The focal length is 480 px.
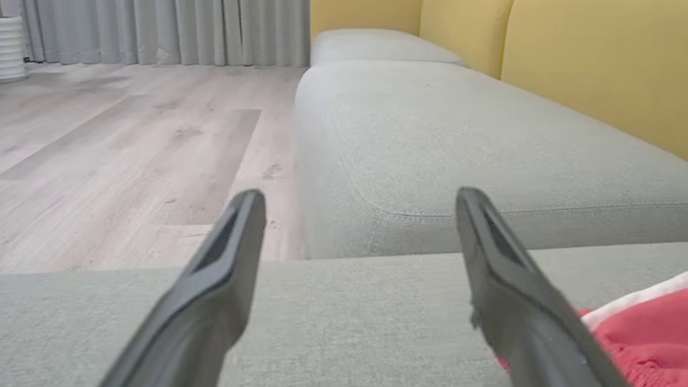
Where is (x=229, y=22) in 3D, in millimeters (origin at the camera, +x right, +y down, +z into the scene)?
(-830, -1244, 3423)

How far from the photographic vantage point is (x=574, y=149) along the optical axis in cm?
67.7

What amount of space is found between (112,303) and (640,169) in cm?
64.6

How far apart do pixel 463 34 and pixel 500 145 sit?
4.442 ft

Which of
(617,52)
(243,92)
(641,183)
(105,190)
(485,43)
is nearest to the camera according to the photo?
(641,183)

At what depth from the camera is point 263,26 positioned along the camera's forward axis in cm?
345.0

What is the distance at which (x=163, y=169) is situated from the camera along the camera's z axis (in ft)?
5.159

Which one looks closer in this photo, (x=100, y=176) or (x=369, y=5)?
(x=100, y=176)

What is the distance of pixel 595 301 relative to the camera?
31.5cm

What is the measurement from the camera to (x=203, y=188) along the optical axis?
1.430m

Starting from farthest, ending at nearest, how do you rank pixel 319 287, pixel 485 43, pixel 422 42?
pixel 422 42, pixel 485 43, pixel 319 287

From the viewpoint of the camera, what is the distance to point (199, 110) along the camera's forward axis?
88.76 inches

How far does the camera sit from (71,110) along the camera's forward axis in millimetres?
2226

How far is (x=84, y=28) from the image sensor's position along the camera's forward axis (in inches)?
132.24

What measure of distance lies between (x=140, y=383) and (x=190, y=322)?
1.1cm

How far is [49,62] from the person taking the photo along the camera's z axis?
3430mm

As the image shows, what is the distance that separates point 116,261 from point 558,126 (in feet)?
3.061

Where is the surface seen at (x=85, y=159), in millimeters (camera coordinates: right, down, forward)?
(-868, -116, 1623)

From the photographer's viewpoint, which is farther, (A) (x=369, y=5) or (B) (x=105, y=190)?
(A) (x=369, y=5)

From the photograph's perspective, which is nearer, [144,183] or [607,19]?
[607,19]

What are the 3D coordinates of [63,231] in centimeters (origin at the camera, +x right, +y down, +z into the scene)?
(-67.9, 9.1, 117.6)

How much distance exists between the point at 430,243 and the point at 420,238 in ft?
0.040

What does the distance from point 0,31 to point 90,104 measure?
0.863 metres
